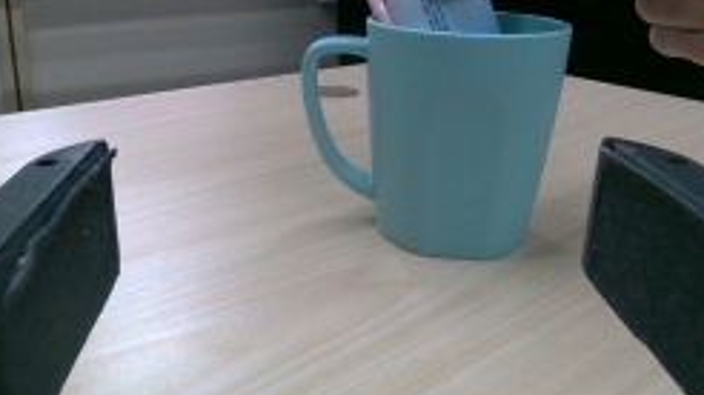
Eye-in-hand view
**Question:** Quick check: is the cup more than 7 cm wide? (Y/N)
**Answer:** Y

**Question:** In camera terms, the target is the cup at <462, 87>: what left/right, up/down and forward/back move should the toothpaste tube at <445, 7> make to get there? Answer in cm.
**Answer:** 0.1 right, 3.7 down, 2.5 back

